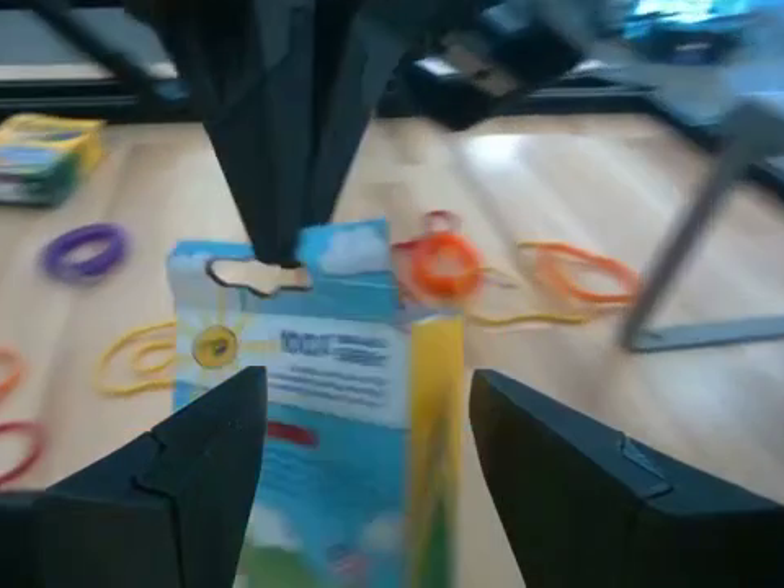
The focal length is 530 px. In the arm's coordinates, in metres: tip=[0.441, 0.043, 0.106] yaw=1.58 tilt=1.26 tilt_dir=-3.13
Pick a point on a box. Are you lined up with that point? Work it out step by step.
Box: at (33, 160)
Spot straight below the gripper: (379, 387)
Offset right in the image ≈ -0.227 m
Offset up in the image ≈ 0.288 m
Image right, in the arm's axes = (cos(yaw), sin(yaw)) = (cos(1.58), sin(1.58)) = (-0.009, 1.000)
Image up, in the arm's axes = (-sin(yaw), cos(yaw)) = (-1.000, -0.009)
Move = offset right × image right + offset up × image up = -0.227 × (-0.009, 1.000) + 0.288 × (-1.000, -0.009) = (-0.286, -0.230) m
Target = tip + move = (0.441, 0.043) + (-0.286, -0.230) = (0.155, -0.187) m
Distance to move = √((-0.286)² + (-0.230)²) = 0.367 m
Lined up (within 0.02 m)? 0.367 ≥ 0.02, so no
